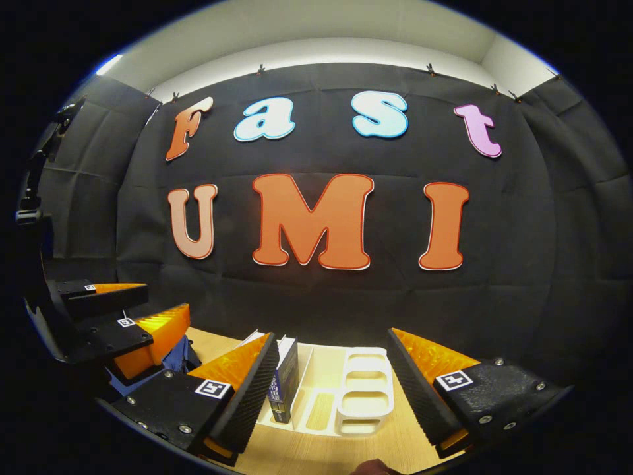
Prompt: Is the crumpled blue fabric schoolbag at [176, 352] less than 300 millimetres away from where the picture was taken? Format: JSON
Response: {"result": false}

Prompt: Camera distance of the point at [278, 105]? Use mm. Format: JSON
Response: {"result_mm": 587}

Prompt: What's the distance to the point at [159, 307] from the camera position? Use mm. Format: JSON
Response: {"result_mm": 746}

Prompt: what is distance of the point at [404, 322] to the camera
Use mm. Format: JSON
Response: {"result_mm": 586}

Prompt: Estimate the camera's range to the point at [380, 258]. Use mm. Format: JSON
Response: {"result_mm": 568}

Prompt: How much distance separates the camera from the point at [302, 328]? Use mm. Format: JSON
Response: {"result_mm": 655}

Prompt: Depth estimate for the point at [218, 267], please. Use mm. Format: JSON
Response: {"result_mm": 684}

